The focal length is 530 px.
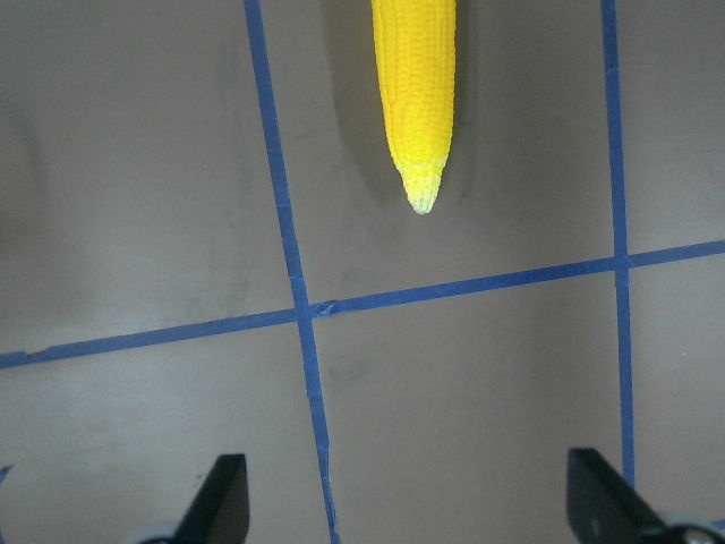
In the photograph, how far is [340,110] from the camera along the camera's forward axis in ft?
1.150

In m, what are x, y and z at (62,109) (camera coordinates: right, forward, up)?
(-0.191, 0.332, 0.104)

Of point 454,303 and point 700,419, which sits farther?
point 700,419

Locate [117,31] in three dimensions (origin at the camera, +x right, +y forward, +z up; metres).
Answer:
(-0.154, 0.327, 0.151)

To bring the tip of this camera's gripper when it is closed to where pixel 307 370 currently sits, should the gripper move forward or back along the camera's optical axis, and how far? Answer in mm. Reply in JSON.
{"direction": "forward", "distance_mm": 222}

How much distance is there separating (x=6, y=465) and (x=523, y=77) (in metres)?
0.454

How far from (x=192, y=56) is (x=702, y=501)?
1.725 ft

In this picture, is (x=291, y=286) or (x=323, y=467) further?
(x=323, y=467)

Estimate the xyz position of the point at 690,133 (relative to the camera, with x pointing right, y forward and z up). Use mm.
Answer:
(235, 377, 101)

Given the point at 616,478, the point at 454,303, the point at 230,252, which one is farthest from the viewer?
the point at 454,303

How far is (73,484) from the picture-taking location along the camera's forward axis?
0.381 meters

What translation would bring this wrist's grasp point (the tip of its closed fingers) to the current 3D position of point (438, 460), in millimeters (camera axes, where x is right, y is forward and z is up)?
(46, 247, -87)

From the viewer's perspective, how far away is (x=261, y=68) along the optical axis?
0.340 meters

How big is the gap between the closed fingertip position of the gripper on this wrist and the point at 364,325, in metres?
0.221

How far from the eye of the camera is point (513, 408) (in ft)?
1.330

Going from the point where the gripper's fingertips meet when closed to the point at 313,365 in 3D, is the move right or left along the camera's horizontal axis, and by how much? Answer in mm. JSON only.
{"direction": "left", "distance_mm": 49}

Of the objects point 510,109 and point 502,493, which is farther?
point 502,493

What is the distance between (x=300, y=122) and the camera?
1.146 ft

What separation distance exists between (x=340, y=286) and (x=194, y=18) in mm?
196

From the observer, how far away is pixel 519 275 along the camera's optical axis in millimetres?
385

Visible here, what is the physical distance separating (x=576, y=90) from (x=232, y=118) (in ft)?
0.769

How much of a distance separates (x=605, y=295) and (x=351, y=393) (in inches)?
8.04

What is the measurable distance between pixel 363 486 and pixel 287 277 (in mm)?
174

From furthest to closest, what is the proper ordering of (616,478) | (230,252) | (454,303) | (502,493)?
(502,493) → (454,303) → (230,252) → (616,478)

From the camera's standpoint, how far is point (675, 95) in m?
0.371

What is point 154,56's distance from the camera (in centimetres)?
33.2

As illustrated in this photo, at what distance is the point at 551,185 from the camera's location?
37.4 cm
